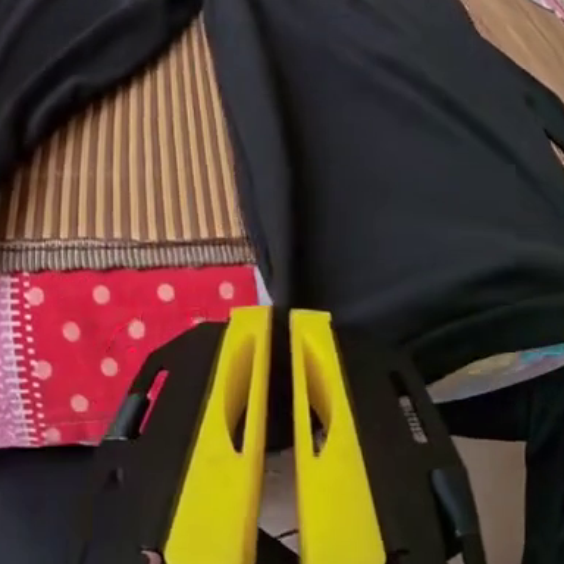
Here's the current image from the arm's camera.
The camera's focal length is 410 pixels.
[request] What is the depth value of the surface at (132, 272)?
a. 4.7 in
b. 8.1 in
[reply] b.
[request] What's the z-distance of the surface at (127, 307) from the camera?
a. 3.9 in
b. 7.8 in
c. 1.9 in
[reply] b.
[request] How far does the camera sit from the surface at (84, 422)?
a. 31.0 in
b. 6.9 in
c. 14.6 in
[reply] b.
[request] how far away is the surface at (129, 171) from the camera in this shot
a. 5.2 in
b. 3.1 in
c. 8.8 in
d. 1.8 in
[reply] c.
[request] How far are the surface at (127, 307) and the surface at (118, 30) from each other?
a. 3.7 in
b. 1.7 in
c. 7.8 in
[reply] c.
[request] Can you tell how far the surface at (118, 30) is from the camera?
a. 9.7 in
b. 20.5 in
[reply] a.
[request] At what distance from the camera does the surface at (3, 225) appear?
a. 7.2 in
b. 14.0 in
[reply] a.
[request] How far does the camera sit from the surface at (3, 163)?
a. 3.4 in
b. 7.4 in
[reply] b.
